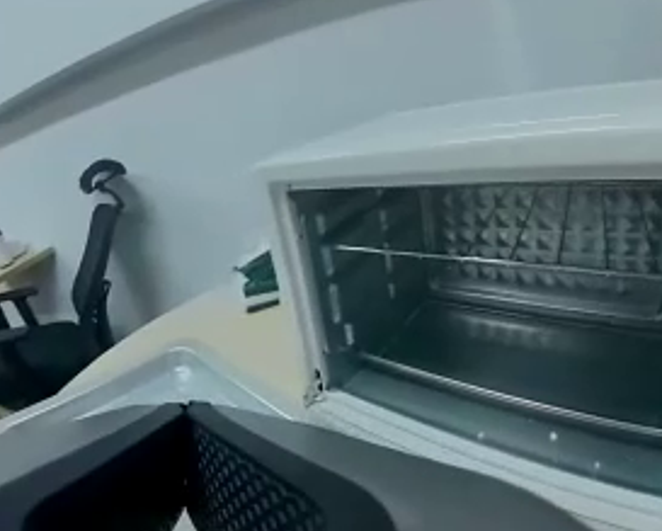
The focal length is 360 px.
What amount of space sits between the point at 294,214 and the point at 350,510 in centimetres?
26.0

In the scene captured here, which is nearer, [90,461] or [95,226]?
[90,461]

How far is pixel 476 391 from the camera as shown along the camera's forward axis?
342 mm

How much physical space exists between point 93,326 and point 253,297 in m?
0.895

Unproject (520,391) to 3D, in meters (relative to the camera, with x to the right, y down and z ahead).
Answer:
(0.180, 0.116, 0.350)

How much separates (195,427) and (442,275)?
472 millimetres

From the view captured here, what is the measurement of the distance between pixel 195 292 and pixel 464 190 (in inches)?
50.00

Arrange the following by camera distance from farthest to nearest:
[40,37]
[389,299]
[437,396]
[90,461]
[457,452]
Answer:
[40,37]
[389,299]
[437,396]
[457,452]
[90,461]

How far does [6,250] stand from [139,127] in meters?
0.936

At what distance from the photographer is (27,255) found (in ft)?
4.568

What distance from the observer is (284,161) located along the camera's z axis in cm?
27.4

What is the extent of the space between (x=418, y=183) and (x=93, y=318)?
4.183 ft

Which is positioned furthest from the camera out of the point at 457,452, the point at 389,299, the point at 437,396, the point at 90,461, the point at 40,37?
the point at 40,37

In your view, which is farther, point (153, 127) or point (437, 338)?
point (153, 127)

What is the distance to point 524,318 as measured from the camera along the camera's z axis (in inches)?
18.13

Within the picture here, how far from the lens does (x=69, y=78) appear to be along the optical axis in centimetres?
109.9

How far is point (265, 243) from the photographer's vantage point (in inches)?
25.83

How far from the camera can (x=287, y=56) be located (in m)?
1.114

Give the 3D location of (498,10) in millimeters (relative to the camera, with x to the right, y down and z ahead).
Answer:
(579, -757, 1043)

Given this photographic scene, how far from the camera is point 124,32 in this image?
3.114 feet

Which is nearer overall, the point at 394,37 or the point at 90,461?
the point at 90,461

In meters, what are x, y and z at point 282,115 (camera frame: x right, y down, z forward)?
(-0.143, -0.507, 1.189)

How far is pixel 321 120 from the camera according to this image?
119.3 cm
